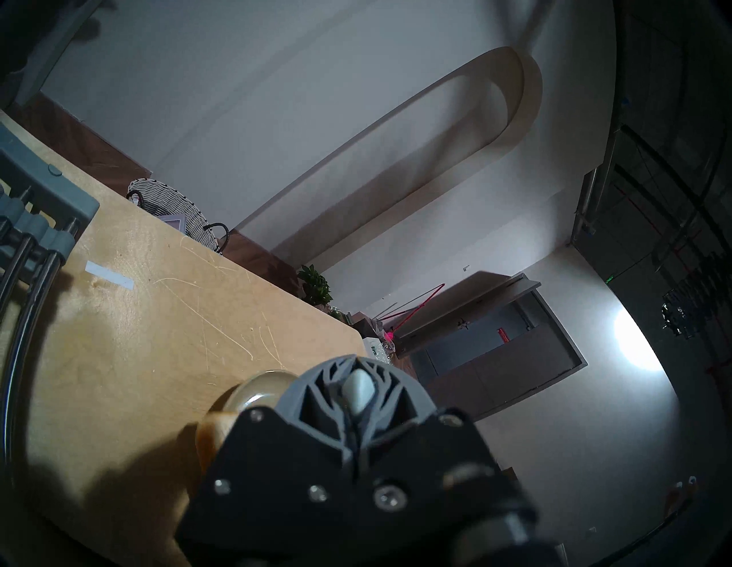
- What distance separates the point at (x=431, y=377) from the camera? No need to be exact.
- 425 centimeters
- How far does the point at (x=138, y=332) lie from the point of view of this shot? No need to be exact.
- 21 centimeters
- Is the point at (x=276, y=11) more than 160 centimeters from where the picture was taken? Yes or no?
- no
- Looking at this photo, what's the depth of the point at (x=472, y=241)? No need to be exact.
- 261 centimeters
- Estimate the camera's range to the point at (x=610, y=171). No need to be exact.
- 254 centimeters
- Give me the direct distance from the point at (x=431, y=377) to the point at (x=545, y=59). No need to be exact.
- 404 centimeters
